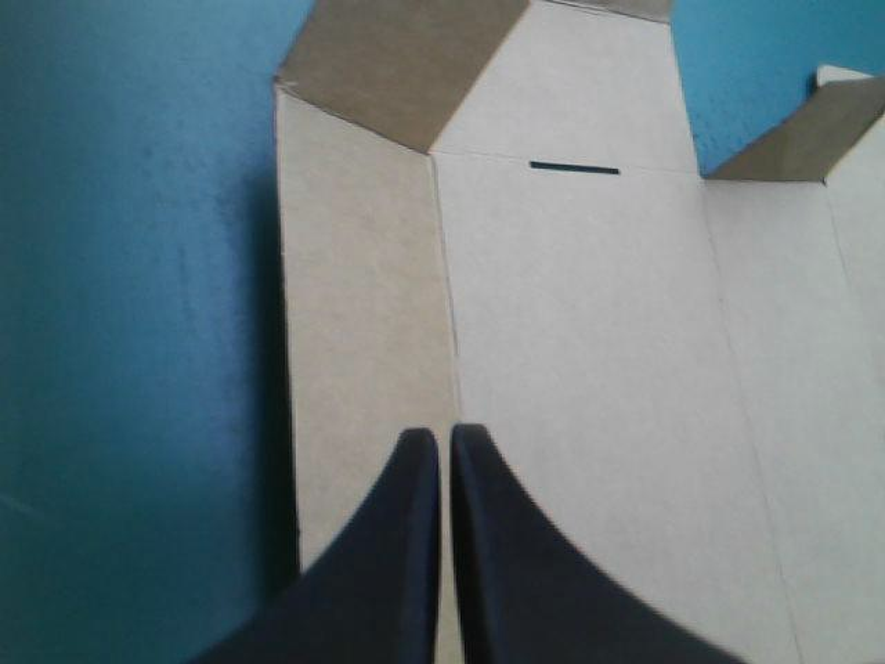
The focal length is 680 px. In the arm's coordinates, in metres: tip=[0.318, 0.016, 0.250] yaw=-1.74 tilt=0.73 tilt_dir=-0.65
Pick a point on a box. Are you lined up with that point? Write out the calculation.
Box: pixel (581, 347)
Where the gripper would land if lowered straight down: (276, 487)
Gap right in the image ≈ 0.154 m
Gap up in the image ≈ 0.066 m
Image right, in the arm's axes = (cos(yaw), sin(yaw)) = (cos(-1.74), sin(-1.74)) = (-0.168, -0.986)
Image up, in the arm's axes = (-sin(yaw), cos(yaw)) = (0.986, -0.168)
Move = gap right · image right + gap up · image up = 0.154 · (-0.168, -0.986) + 0.066 · (0.986, -0.168) = (0.039, -0.163) m
Goal = tip + move = (0.318, 0.016) + (0.039, -0.163) = (0.357, -0.147) m
Distance to move = √(0.039² + (-0.163)²) = 0.168 m
Lined up (within 0.02 m)? 0.168 ≥ 0.02, so no
